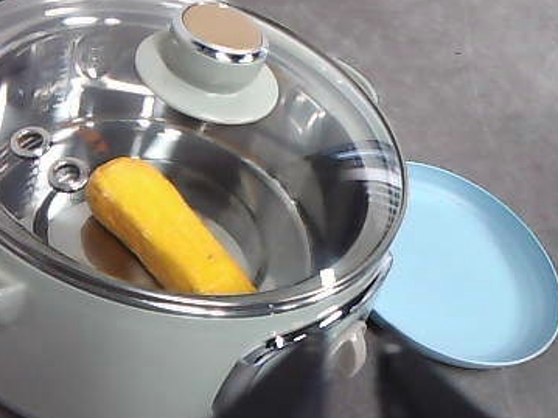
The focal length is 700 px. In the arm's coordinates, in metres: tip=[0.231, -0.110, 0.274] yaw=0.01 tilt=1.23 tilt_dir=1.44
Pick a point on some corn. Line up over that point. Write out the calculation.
Corn: at (167, 229)
Going straight down, the gripper lands: below the picture
Offset right in the picture ≈ -0.040 m
Offset up in the picture ≈ 0.190 m
Picture right, in the arm's axes = (cos(yaw), sin(yaw)) = (cos(0.01), sin(0.01)) = (1.000, 0.010)
Picture up, in the arm's axes = (-sin(yaw), cos(yaw)) = (-0.010, 1.000)
Move = offset right × picture right + offset up × picture up = -0.040 × (1.000, 0.010) + 0.190 × (-0.010, 1.000) = (-0.042, 0.190) m
New position = tip + move = (0.231, -0.110) + (-0.042, 0.190) = (0.189, 0.080) m
Distance to move = √((-0.042)² + 0.190²) = 0.195 m
Already lined up (within 0.02 m)? 0.195 ≥ 0.02, so no
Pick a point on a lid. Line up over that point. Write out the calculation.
Lid: at (156, 129)
Going straight down, the gripper lands: below the picture
Offset right in the picture ≈ -0.061 m
Offset up in the picture ≈ 0.264 m
Picture right, in the arm's axes = (cos(yaw), sin(yaw)) = (cos(0.01), sin(0.01)) = (1.000, 0.010)
Picture up, in the arm's axes = (-sin(yaw), cos(yaw)) = (-0.010, 1.000)
Move = offset right × picture right + offset up × picture up = -0.061 × (1.000, 0.010) + 0.264 × (-0.010, 1.000) = (-0.064, 0.263) m
New position = tip + move = (0.231, -0.110) + (-0.064, 0.263) = (0.167, 0.153) m
Distance to move = √((-0.064)² + 0.263²) = 0.271 m
Already lined up (within 0.02 m)? 0.271 ≥ 0.02, so no
